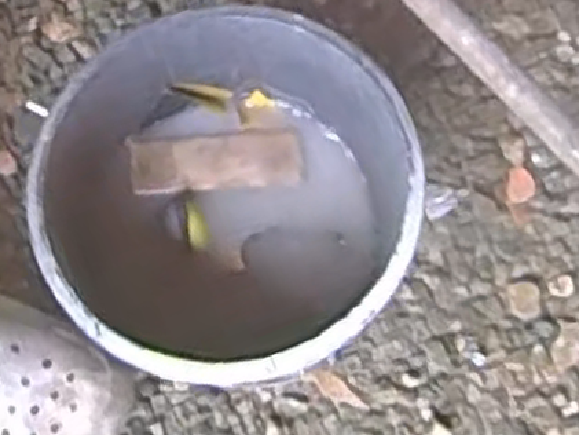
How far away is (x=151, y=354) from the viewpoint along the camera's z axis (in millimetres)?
668

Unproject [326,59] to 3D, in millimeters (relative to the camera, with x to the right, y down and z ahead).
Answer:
(27, -115, 741)

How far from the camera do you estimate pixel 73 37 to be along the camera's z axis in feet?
3.12

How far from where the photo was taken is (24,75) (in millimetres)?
939

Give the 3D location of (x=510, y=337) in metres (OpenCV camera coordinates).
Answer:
(0.185, 0.099, 0.899)

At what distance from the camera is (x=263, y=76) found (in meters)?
0.80

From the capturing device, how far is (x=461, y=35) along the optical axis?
66.8cm

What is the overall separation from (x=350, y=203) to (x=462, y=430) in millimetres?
216

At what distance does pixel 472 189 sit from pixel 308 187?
18.2cm

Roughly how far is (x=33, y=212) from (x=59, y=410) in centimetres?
18.6

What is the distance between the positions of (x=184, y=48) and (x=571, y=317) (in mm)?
407

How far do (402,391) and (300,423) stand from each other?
0.09m

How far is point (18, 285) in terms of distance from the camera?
0.89m

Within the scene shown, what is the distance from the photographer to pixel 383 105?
2.353 feet

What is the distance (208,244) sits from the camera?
800 millimetres

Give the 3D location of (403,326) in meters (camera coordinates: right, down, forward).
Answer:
(0.096, 0.091, 0.895)

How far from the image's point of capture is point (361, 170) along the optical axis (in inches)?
32.26
